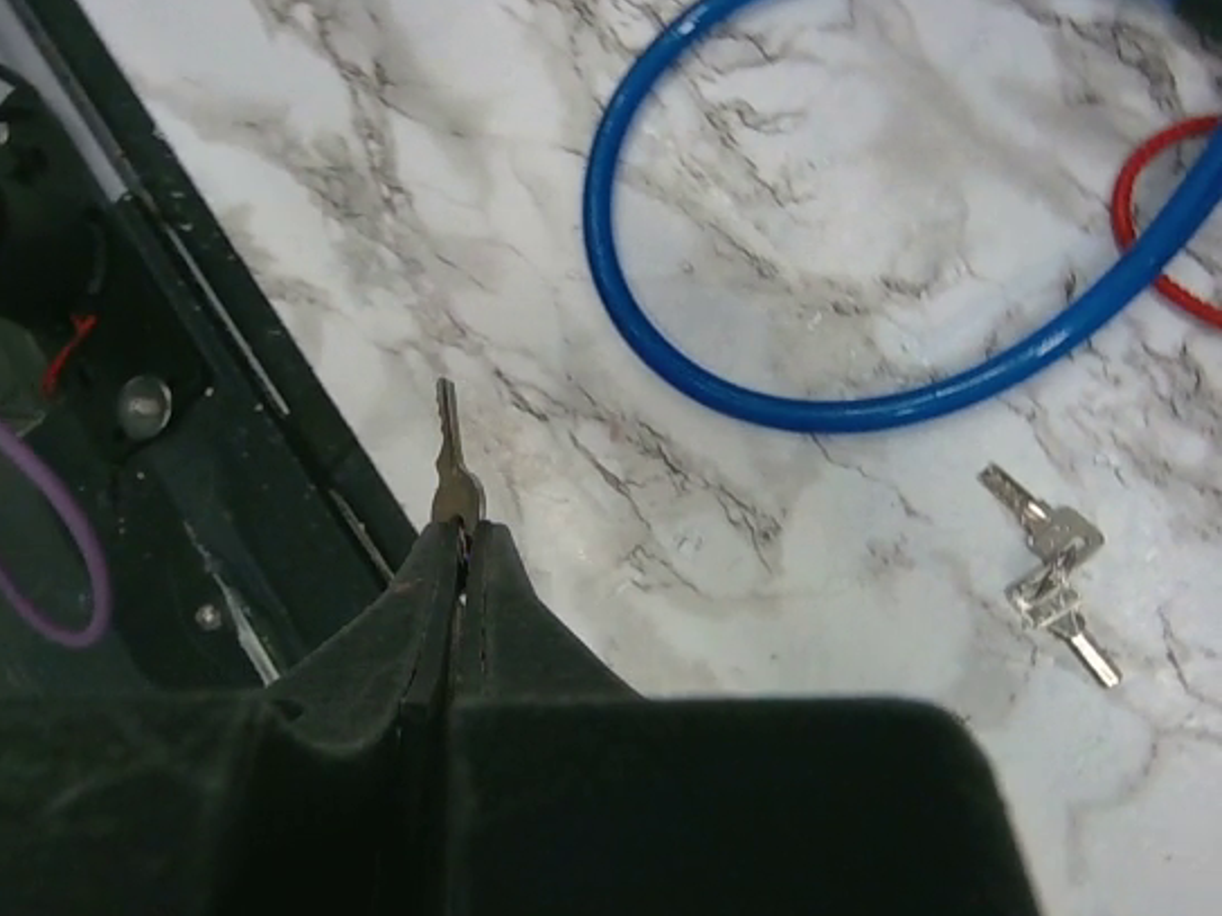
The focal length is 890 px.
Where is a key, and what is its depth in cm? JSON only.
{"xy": [1054, 530], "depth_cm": 28.8}
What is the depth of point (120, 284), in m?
0.420
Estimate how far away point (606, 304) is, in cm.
33.7
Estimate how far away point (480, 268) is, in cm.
36.4
